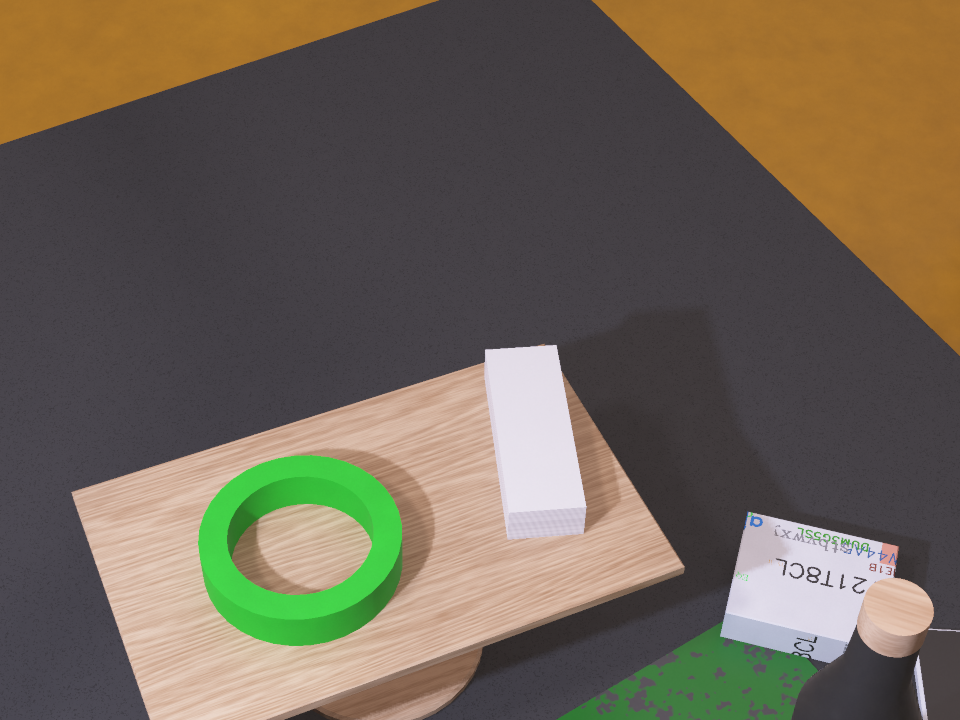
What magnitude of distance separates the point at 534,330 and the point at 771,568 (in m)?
0.256

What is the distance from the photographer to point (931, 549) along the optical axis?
103.7 cm

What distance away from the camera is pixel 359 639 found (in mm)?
860

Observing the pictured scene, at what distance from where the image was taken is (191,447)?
1.082 m

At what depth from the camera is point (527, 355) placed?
0.963 metres

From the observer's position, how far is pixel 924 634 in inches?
28.60

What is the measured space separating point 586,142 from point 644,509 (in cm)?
44.7

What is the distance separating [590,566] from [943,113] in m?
2.103

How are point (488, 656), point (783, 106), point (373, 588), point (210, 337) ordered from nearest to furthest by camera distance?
point (373, 588) < point (488, 656) < point (210, 337) < point (783, 106)

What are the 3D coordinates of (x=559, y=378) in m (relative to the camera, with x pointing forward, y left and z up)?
(0.951, -0.045, -0.010)

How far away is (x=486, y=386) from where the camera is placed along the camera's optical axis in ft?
3.189

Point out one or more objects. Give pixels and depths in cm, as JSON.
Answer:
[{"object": "box", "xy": [801, 586], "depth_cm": 98.4}]

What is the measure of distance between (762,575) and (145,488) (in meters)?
0.360

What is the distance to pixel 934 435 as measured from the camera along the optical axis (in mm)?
1099

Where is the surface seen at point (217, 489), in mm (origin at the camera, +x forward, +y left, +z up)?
(924, 144, -71)

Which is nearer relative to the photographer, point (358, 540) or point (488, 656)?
point (358, 540)

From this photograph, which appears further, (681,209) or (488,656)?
(681,209)

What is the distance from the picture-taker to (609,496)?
3.035 ft
